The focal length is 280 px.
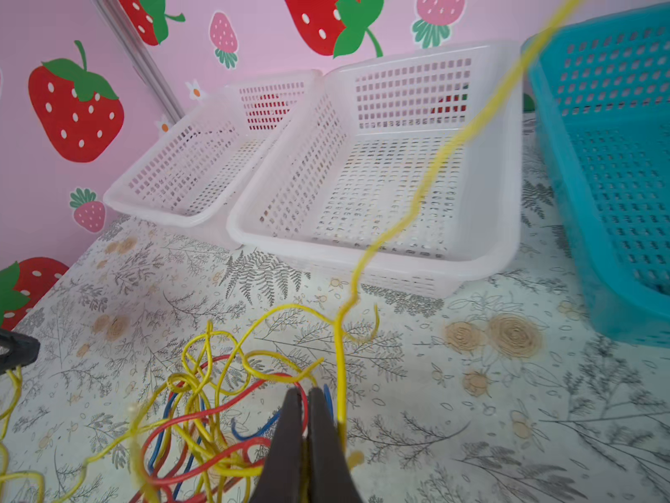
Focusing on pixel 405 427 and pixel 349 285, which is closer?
pixel 405 427

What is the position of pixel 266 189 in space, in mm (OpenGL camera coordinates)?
(-83, 70, -329)

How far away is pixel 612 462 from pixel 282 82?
1.948 ft

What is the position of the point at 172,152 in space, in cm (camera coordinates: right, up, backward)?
(-30.8, 17.4, -49.4)

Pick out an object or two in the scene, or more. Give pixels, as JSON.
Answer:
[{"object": "yellow cable", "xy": [360, 263]}]

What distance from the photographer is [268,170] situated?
333 mm

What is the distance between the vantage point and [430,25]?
43.0 centimetres

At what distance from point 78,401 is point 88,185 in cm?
45.3

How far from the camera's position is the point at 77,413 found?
12.57 inches

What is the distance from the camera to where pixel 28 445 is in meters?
0.309

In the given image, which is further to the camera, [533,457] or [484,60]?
[484,60]

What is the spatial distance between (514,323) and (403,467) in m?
0.152

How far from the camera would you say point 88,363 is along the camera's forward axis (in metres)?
0.359

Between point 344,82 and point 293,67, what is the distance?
0.526ft

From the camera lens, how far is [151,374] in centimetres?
32.8

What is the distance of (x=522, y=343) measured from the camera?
10.45 inches

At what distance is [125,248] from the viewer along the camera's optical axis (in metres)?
0.495

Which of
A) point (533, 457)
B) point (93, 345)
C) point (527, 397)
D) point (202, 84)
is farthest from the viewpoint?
point (202, 84)
